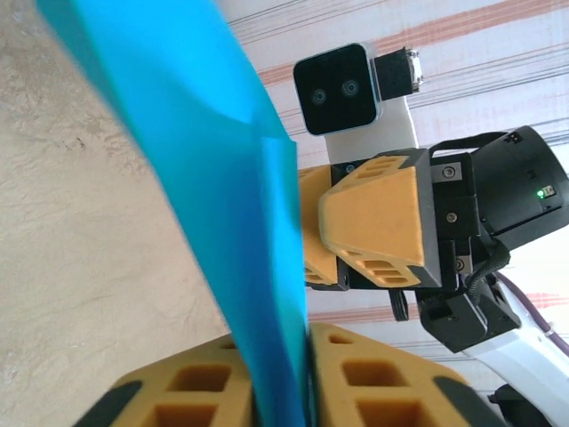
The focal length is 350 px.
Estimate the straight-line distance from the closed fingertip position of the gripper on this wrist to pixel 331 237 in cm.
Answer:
3.3

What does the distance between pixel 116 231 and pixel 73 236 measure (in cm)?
5.0

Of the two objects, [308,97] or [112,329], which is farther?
[112,329]

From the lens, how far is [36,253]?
25.7cm

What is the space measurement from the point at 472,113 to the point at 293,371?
67.5 centimetres

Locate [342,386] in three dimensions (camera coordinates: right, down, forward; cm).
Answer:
(1.1, 3.1, 6.1)

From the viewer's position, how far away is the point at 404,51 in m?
0.167

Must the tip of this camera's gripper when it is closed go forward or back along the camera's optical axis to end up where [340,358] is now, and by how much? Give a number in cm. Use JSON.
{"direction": "back", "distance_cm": 2.3}

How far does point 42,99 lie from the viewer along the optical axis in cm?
28.1

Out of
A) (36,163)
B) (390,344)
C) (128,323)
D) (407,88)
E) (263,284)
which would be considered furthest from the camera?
(390,344)

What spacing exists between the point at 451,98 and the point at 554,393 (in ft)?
1.585

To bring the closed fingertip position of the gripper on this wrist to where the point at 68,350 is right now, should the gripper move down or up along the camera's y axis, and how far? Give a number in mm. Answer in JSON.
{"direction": "down", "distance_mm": 76}

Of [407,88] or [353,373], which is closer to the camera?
[353,373]

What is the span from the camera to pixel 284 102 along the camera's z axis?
2.233 feet

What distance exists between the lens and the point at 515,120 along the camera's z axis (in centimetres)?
59.8

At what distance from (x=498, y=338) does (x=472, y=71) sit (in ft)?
1.623

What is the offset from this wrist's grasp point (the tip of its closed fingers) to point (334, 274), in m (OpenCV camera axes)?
(0.024, -0.005, 0.067)

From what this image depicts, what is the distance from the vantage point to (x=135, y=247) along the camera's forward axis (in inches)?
14.19

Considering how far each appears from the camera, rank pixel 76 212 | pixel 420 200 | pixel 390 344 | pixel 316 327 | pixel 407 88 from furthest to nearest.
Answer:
pixel 390 344, pixel 76 212, pixel 407 88, pixel 420 200, pixel 316 327

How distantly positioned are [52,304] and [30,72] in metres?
0.185

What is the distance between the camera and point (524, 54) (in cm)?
57.4

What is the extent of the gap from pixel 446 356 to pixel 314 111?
661 millimetres

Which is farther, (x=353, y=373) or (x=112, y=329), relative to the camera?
(x=112, y=329)

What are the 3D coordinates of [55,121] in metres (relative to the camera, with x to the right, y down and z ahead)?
(-0.191, -0.076, 0.290)

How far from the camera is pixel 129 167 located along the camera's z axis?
370 millimetres

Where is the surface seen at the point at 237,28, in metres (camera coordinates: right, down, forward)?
(-0.084, -0.354, 0.669)

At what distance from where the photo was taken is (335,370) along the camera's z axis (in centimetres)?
6.7
